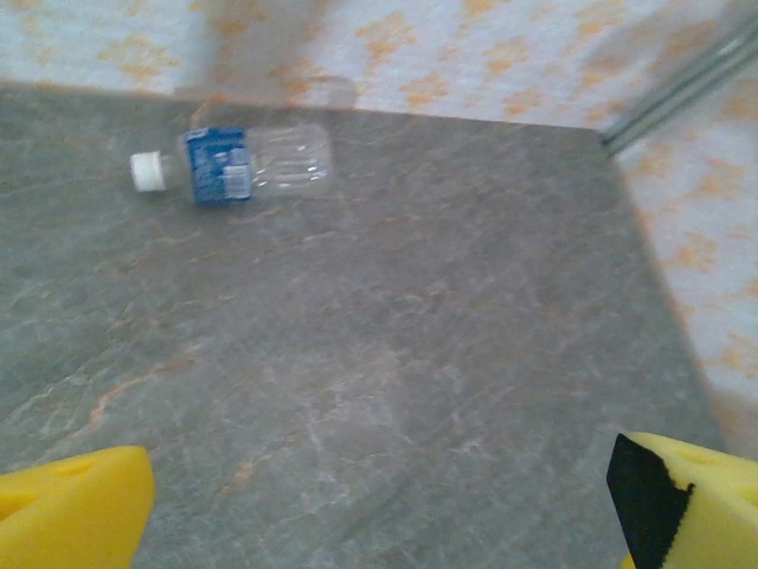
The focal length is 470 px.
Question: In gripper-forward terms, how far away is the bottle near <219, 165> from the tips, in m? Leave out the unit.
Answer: 0.303

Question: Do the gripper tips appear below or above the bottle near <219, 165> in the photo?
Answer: below

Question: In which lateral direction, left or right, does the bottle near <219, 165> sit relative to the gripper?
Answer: left

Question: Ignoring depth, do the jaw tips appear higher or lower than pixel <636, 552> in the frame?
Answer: higher

